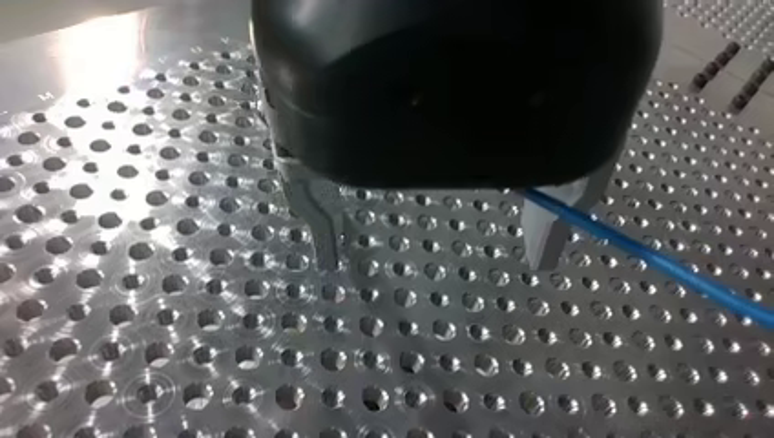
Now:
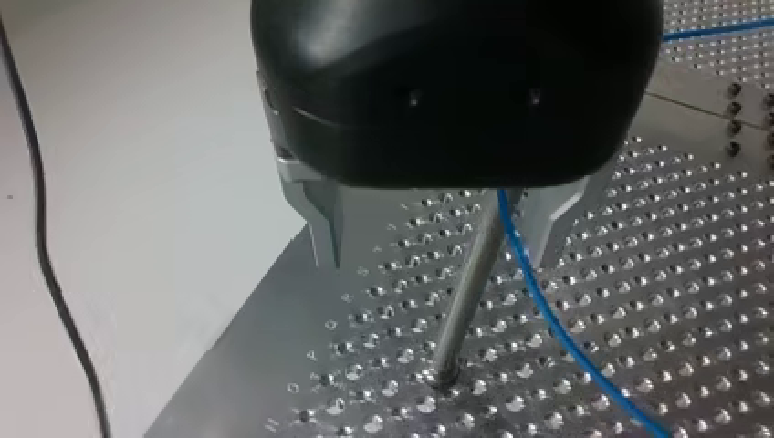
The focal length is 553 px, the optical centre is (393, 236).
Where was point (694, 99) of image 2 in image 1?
[684, 43]
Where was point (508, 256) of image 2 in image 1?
hidden
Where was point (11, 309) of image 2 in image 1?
out of view
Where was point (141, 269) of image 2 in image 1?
out of view
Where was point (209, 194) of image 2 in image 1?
out of view
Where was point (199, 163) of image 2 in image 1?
out of view
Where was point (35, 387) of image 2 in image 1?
out of view
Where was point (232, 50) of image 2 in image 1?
out of view
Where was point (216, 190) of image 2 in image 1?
out of view
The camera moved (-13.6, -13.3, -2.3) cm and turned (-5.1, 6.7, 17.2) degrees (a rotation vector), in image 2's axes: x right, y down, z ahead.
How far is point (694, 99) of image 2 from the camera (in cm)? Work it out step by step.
In image 1: (684, 43)
Lens distortion: small
Corrected for the turn = (684, 43) rotated by (5.1, -6.7, -17.2) degrees = (541, -72)
Disparity in y = -72 - 99 = -171 px
Pixels from centre = -72 - 236 = -308 px
Depth = (focal length · move down - pixels from centre · move ahead) / disparity = (553 · (-13.3) - (-308) · (-2.3)) / (-171) = (-7354.9 - 708.4) / (-171) = -8063.3 / (-171) = 47.2 cm
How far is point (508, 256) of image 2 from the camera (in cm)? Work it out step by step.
In image 1: hidden, so can't triangulate
Depth by eye ≈ 34.1 cm
